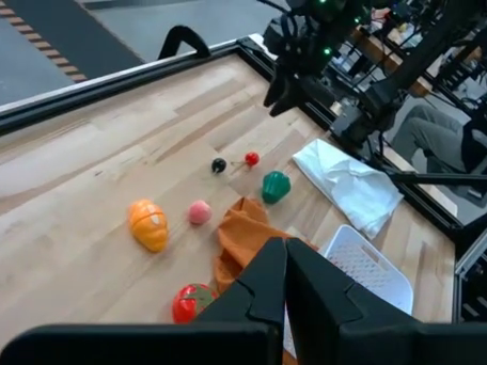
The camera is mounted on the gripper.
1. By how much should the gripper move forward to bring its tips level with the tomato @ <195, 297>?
Moving straight along its axis, the tool tip reaches the level of the tomato @ <195, 297> after 223 millimeters.
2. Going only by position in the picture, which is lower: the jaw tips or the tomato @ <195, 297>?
In the picture, the tomato @ <195, 297> appears lower than the jaw tips.
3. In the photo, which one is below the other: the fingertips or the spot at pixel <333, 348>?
The spot at pixel <333, 348> appears below the fingertips in the photo.
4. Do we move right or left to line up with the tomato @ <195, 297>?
Aligning the TCP with the tomato @ <195, 297> requires a shift to the left.
